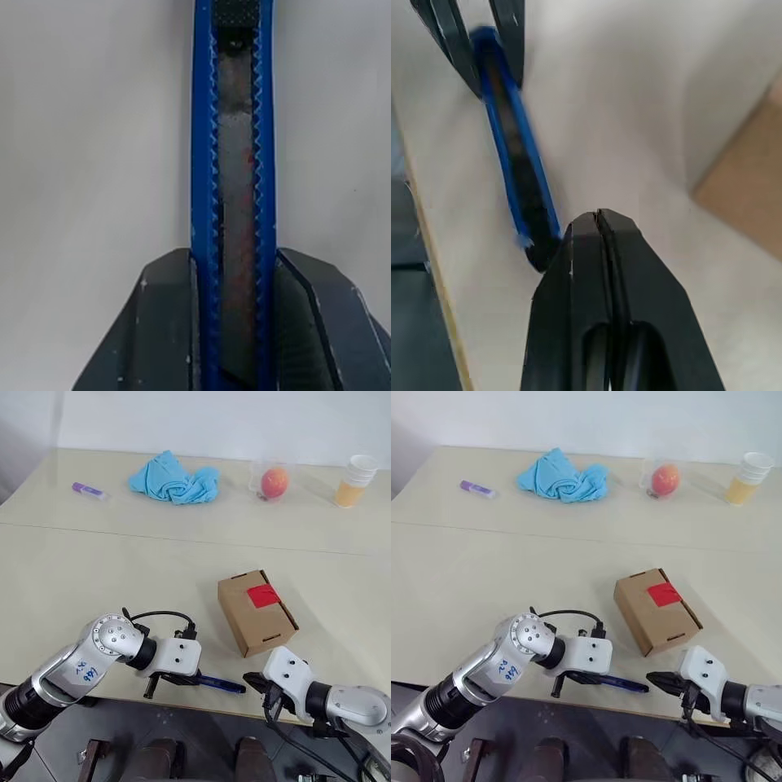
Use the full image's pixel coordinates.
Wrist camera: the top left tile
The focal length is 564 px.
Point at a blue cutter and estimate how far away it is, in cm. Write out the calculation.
Location: (234, 160)
Edges: (192, 191), (274, 190)
Apparent size = √((274 − 192)² + (191 − 190)²) = 82 px
True size ≈ 1.4 cm
Depth = focal length × true size / apparent size = 564 × 1.4 / 82 = 9.6 cm
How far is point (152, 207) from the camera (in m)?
0.11
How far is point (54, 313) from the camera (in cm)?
10.6
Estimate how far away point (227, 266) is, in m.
0.09
